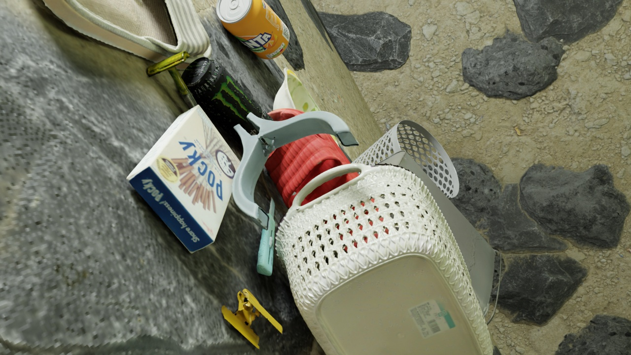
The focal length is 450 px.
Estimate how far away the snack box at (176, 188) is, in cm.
41.7
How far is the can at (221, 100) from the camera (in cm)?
54.2
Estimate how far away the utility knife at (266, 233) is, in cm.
51.5
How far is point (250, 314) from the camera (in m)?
0.368
